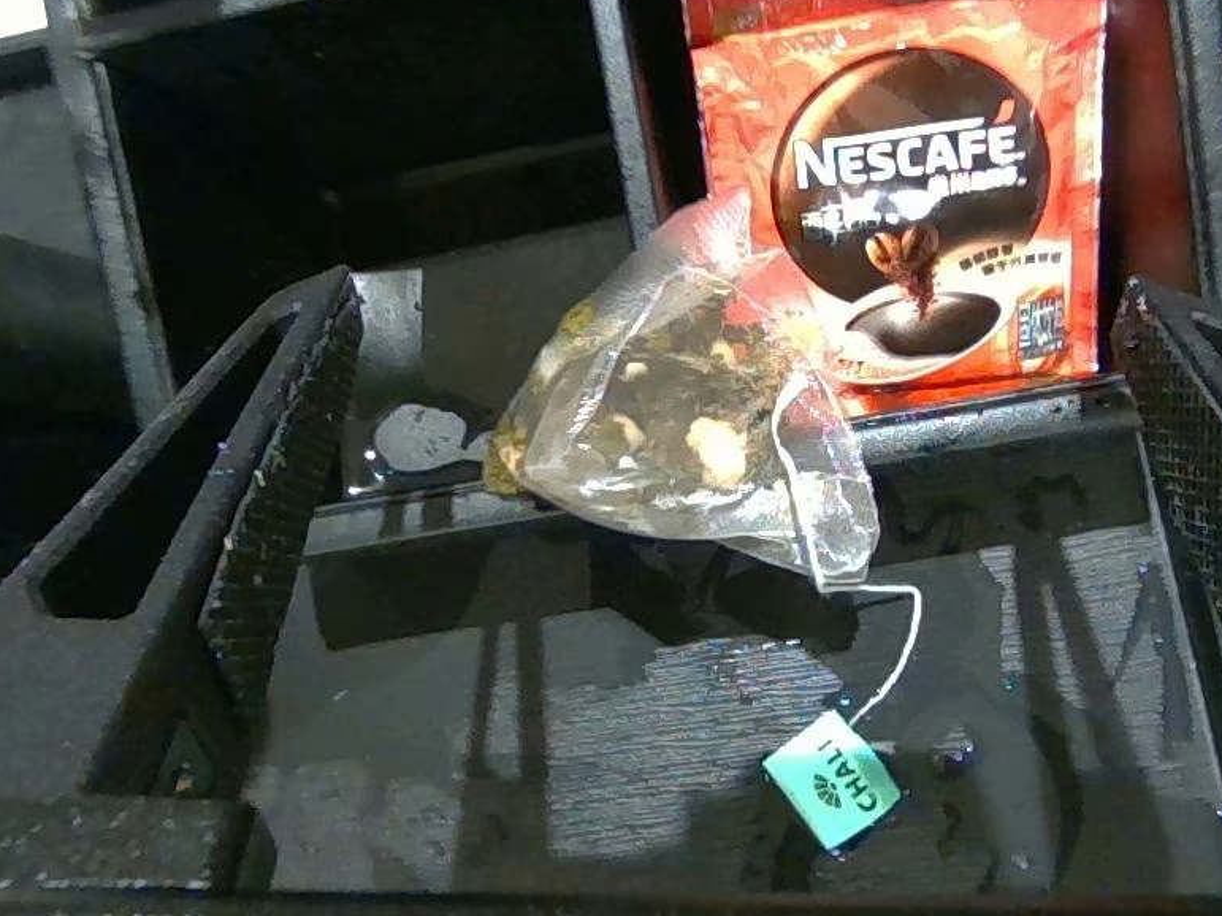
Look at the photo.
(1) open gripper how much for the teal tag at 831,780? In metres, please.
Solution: 0.019 metres
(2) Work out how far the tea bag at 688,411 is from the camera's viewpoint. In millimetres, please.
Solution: 133 millimetres
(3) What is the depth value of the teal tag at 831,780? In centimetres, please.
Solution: 19.2 centimetres
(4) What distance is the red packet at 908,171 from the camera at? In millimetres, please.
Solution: 166 millimetres
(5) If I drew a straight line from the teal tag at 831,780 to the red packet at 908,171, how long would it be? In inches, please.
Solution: 4.4 inches
